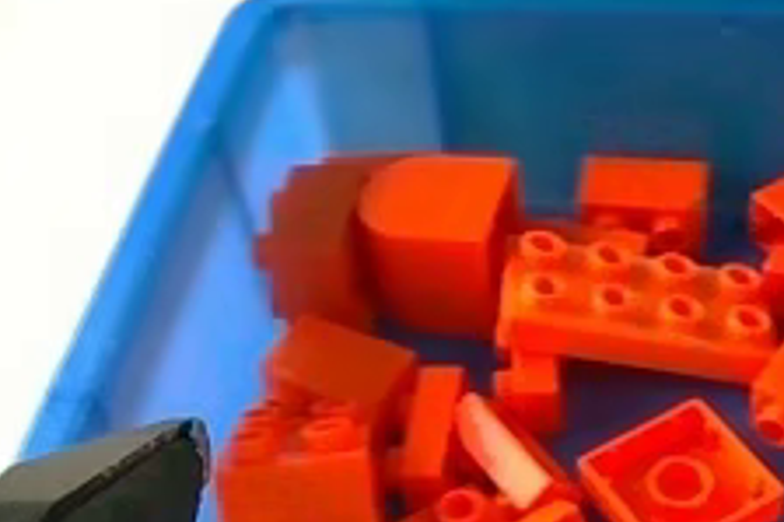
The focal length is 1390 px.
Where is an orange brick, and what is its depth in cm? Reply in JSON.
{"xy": [579, 299], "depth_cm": 29.4}
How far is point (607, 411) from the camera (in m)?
0.297
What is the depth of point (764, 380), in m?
0.284
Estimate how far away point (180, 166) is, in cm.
27.9
